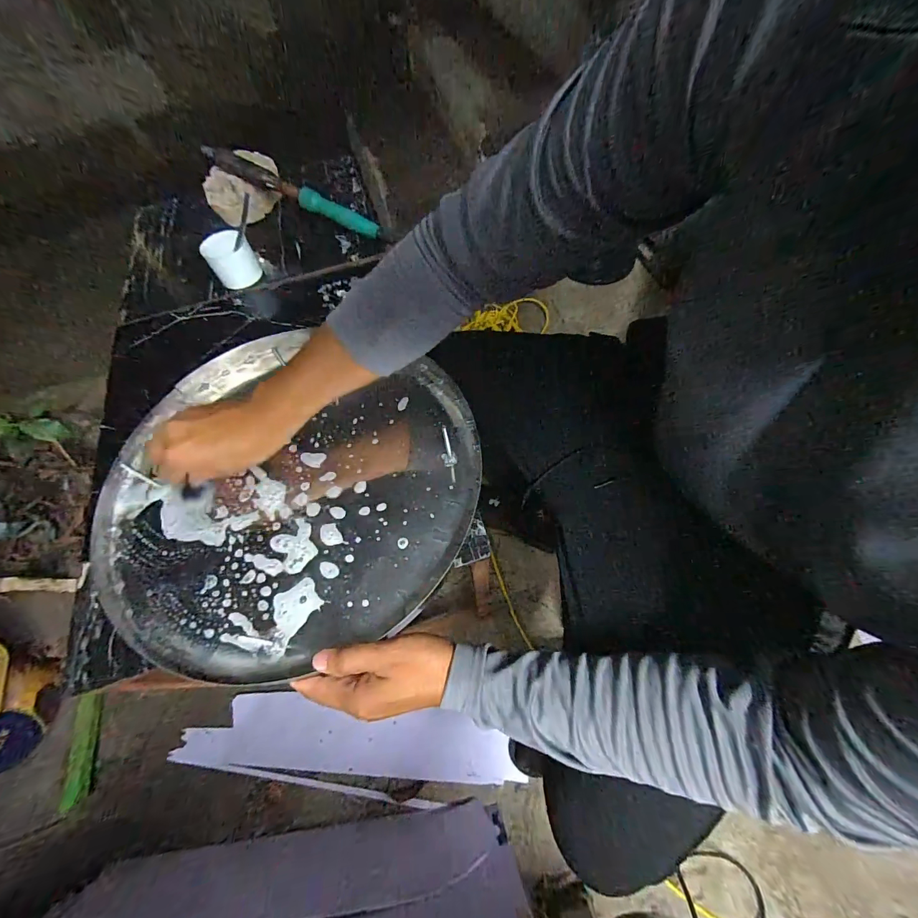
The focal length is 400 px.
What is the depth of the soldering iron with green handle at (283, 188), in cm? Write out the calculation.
Opposite edges: (200, 148), (384, 234)
True span ≈ 31.4 cm
Span in the image = √((384 − 200)² + (234 − 148)²) = 203 px
Distance = focal length × true span / span in the image = 400 × 31.4 / 203 = 61.9 cm
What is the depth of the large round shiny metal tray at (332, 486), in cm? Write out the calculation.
Opposite edges: (95, 508), (476, 508)
True span ≈ 41.5 cm
Span in the image = 476 − 95 = 381 px
Distance = focal length × true span / span in the image = 400 × 41.5 / 381 = 43.6 cm
